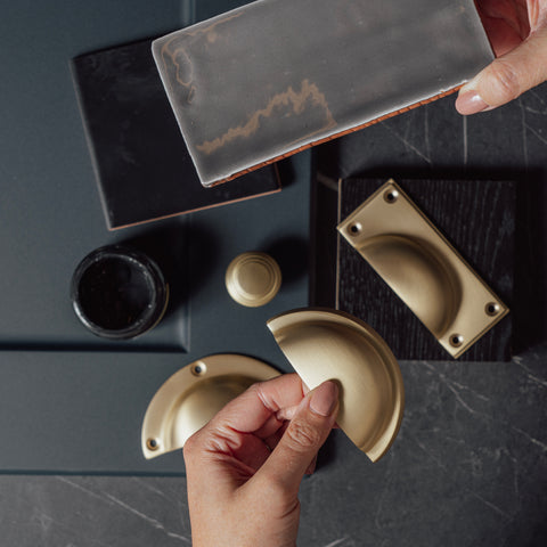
Based on the photo, the length of the brass hardware located at x=422, y=269 is estimated at 10.4 centimeters.
The distance of the dark wood board located at x=465, y=231 from the open paint pot located at x=119, y=292 is about 20.3 centimeters.
Side to side, the width of the dark wood board located at x=465, y=231 is about 11.7 centimeters.
To fit around the open paint pot located at x=119, y=292, the fingers should spread 5.3 centimeters.
Straight-line distance, the brass cabinet knob located at x=253, y=278 to the brass hardware located at x=422, y=269: 10.0 centimeters.
The camera is separated from the brass hardware located at x=422, y=269 by 48.0 centimeters.
The real width of the brass cabinet knob located at x=253, y=278 is roughly 3.1 centimeters.
